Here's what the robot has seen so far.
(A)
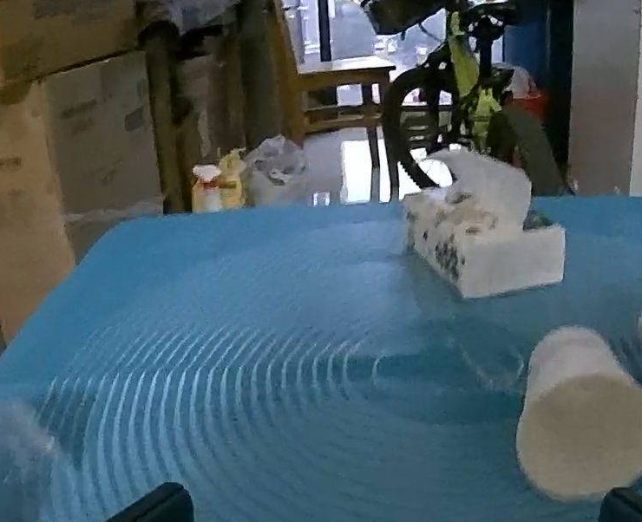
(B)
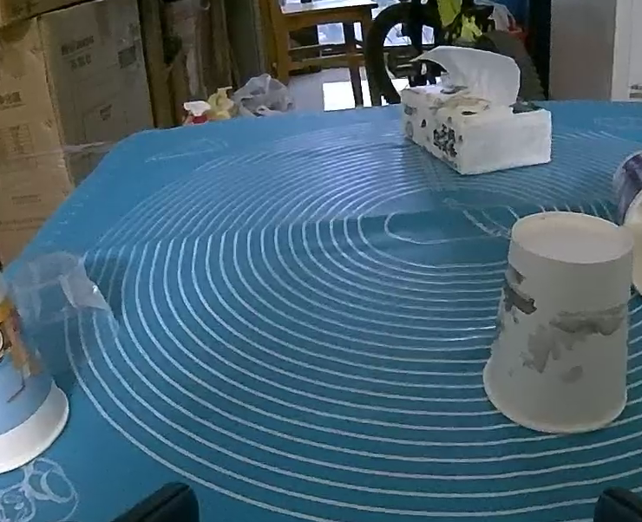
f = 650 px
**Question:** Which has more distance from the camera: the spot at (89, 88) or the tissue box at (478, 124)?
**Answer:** the spot at (89, 88)

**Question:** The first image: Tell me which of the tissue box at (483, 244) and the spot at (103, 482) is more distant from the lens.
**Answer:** the tissue box at (483, 244)

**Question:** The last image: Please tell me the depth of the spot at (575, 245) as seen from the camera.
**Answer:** 23.8 cm

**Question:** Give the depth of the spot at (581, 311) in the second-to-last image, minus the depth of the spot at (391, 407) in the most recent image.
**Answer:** 16.2 cm

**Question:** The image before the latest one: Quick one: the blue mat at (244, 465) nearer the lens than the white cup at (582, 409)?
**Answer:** no

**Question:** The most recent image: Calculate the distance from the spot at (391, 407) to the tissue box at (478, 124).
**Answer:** 29.7 cm

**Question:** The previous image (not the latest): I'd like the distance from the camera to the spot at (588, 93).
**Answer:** 184.7 cm

